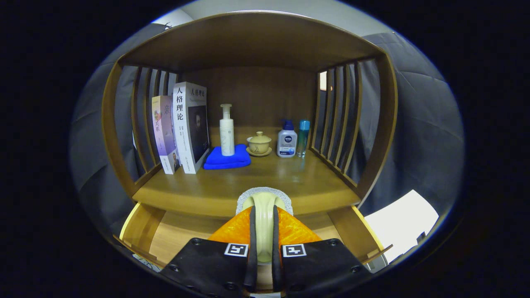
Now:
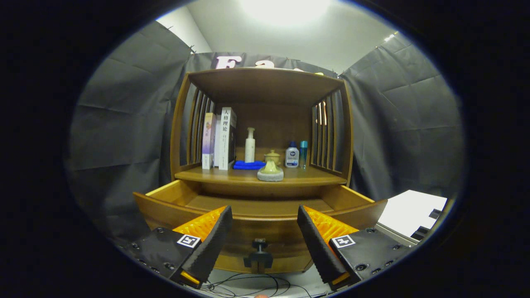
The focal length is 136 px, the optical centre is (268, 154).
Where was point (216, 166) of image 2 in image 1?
[182, 166]
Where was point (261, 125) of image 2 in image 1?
[243, 95]
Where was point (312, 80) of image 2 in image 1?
[331, 34]
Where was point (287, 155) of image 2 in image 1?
[280, 140]
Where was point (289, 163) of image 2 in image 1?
[283, 151]
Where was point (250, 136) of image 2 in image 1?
[225, 116]
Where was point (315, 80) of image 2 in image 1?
[337, 34]
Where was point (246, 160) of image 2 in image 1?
[223, 151]
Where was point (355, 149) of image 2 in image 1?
[361, 125]
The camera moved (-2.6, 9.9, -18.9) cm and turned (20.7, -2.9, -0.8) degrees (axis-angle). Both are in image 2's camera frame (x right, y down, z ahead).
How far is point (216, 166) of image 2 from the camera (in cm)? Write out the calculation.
In image 1: (182, 166)
Lens distortion: too large to triangulate
Estimated depth ~ 51.1 cm
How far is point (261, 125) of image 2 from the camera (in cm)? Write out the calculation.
In image 1: (243, 95)
Lens distortion: too large to triangulate
Estimated depth ~ 66.6 cm
